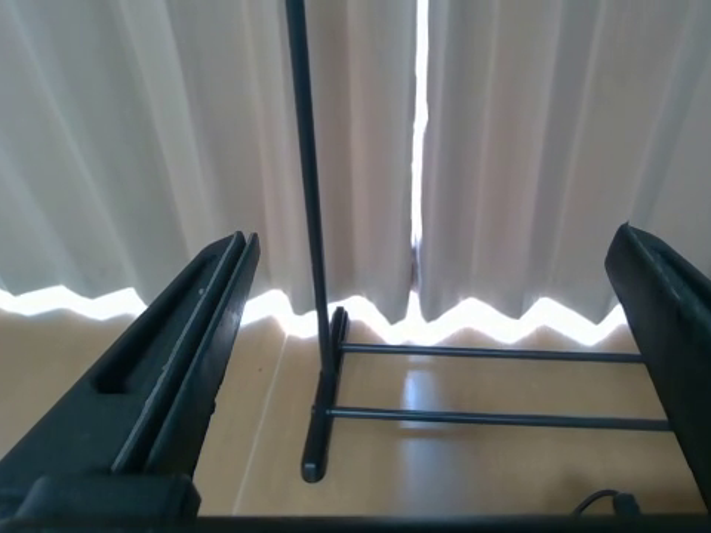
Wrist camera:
Seen from the camera, the spot at pixel column 371, row 64 lies at a depth of 31 inches.
Seen from the camera, the spot at pixel column 242, row 57 lies at a depth of 32 inches.
The distance separating the spot at pixel column 242, row 57 and the spot at pixel column 575, row 236 is roughly 27 inches.
From the camera's viewpoint, the farther of the spot at pixel column 382, row 292 and the spot at pixel column 702, row 178 is the spot at pixel column 382, row 292.
A string stretched from the spot at pixel column 702, row 178 to the spot at pixel column 382, row 292 would measure 26 inches.
The estimated depth of the spot at pixel column 575, row 236 from the camera is 37 inches.
Measured in 3D, the distance from the spot at pixel column 181, row 113 to the spot at pixel column 371, row 64 is 13 inches.
